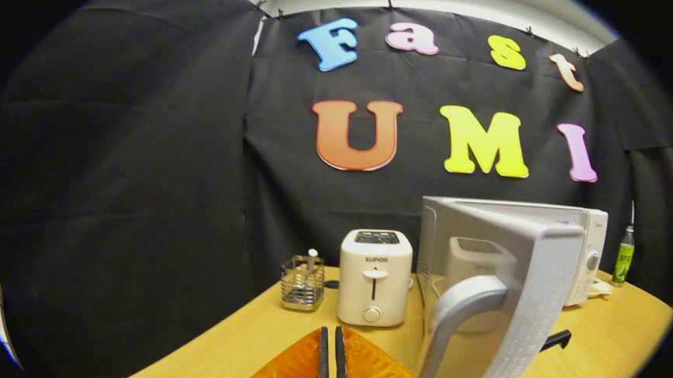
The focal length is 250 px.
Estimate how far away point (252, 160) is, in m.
0.80
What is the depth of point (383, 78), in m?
0.75
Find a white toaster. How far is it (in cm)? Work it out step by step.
Position in the image: (377, 249)
Edges: (340, 275), (410, 279)
Size in the image = √((410 - 340)² + (279 - 275)²) = 70 px
Actual size ≈ 11.4 cm
Depth = focal length · actual size / size in the image = 250 · 11.4 / 70 = 40.7 cm
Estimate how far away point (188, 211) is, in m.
0.62
